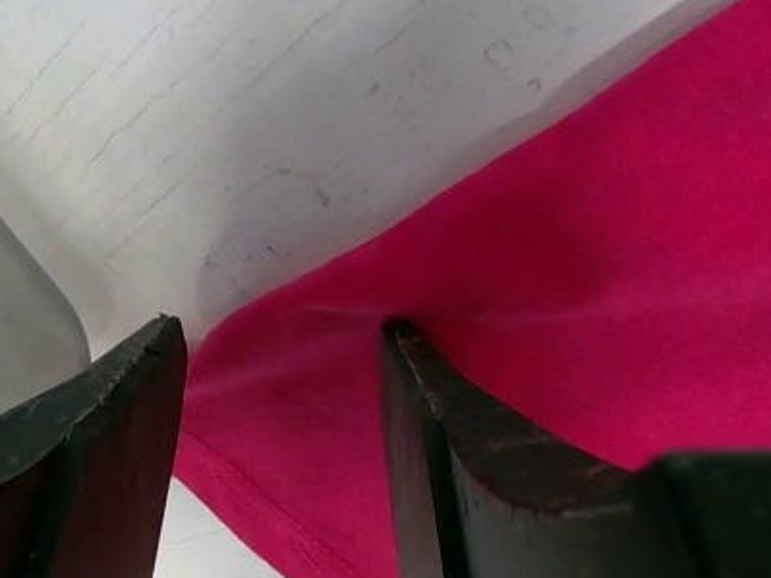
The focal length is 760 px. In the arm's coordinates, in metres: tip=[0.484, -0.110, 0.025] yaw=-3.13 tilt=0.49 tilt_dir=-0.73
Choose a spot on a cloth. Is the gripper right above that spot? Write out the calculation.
Cloth: at (696, 267)
Where the gripper would land: (296, 311)
Offset right in the picture: about 0.069 m
Offset up in the picture: about 0.028 m
Picture right, in the arm's axes = (cos(yaw), sin(yaw)) = (cos(-3.13), sin(-3.13)) = (-1.000, -0.012)
Picture up, in the arm's axes = (-sin(yaw), cos(yaw)) = (0.012, -1.000)
Move = offset right * picture right + offset up * picture up = 0.069 * (-1.000, -0.012) + 0.028 * (0.012, -1.000) = (-0.069, -0.029) m
New position = tip + move = (0.484, -0.110) + (-0.069, -0.029) = (0.415, -0.139) m
Distance to move = sqrt((-0.069)^2 + (-0.029)^2) = 0.075 m
Lined up (within 0.02 m)? 0.075 >= 0.02, so no
